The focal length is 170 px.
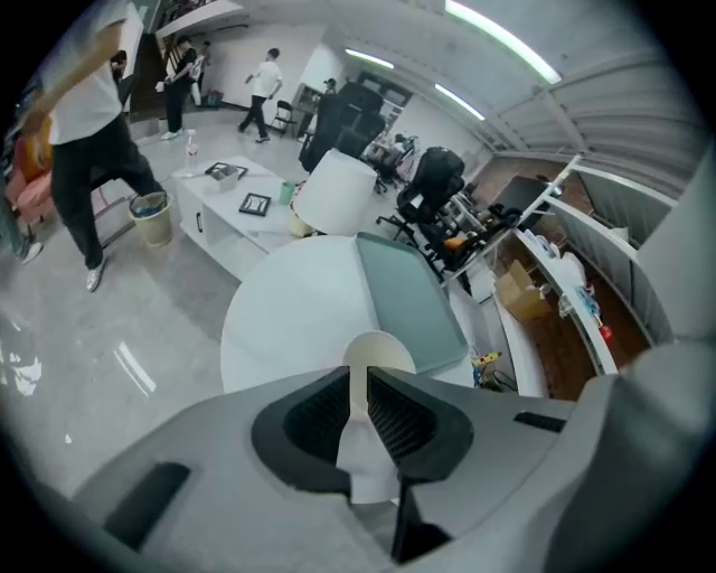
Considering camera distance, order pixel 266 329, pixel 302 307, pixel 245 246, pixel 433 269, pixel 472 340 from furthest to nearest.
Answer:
1. pixel 433 269
2. pixel 472 340
3. pixel 245 246
4. pixel 302 307
5. pixel 266 329

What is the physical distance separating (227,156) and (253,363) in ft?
9.140

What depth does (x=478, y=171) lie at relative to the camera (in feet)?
11.720

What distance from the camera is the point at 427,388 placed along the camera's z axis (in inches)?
2.76

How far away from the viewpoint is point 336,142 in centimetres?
107.0

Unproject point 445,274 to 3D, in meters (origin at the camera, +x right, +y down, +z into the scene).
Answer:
(1.110, -0.127, 1.983)

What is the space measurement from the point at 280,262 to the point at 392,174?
3.183m

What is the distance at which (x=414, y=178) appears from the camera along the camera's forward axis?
1504 millimetres

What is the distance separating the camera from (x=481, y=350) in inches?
48.61

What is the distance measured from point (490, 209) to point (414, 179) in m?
1.876

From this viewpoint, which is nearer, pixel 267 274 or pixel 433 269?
pixel 267 274

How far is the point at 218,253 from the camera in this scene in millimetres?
771

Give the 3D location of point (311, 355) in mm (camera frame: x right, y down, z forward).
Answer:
(-59, 92, 207)

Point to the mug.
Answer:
(377, 350)

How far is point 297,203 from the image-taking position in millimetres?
411

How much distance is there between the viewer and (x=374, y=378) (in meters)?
0.097

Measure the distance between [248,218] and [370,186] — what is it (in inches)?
19.91

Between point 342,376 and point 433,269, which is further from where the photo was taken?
point 433,269
